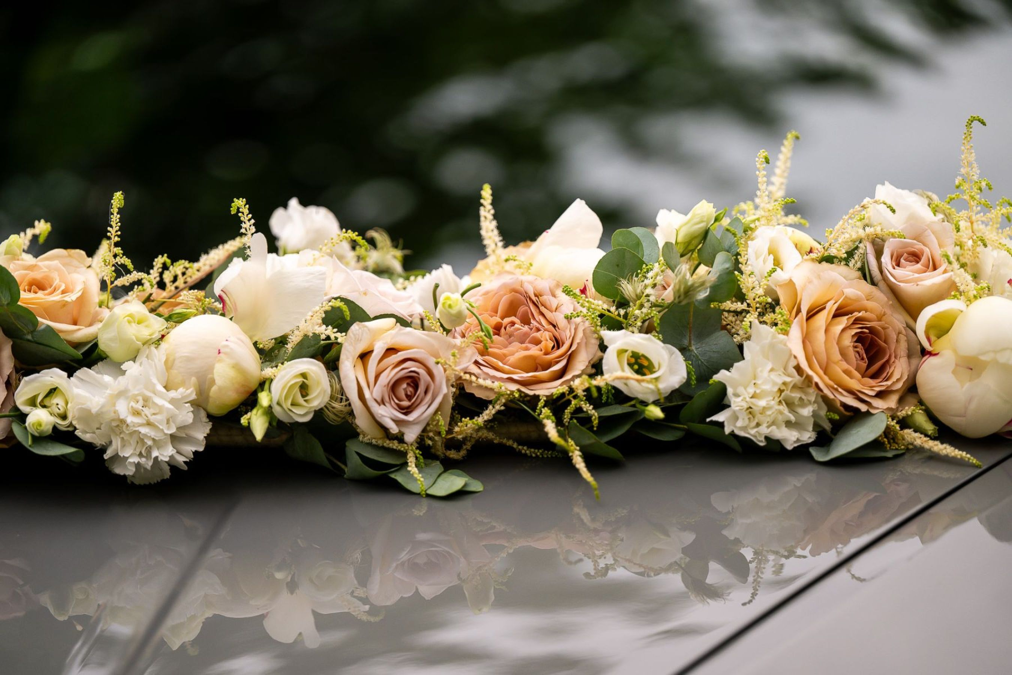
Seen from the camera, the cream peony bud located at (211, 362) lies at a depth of 57.7cm.
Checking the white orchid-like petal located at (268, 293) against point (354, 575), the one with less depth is point (354, 575).
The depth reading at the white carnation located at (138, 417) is 56.8cm.
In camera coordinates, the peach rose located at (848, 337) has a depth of 60.1cm.
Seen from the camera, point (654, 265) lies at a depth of 60.6cm.
